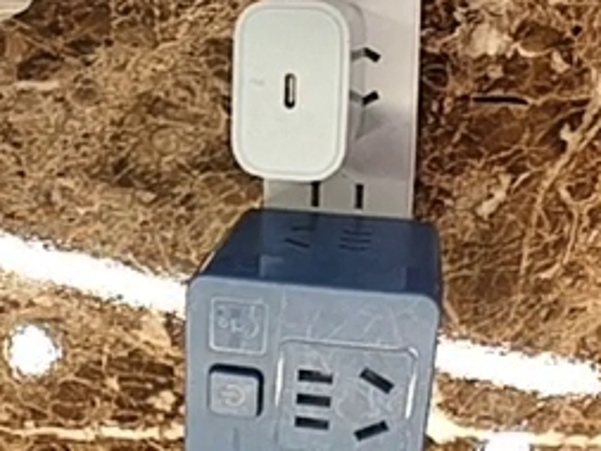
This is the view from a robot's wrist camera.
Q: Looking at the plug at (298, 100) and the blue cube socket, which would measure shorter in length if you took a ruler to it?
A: The plug
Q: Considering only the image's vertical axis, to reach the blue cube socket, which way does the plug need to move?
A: Down
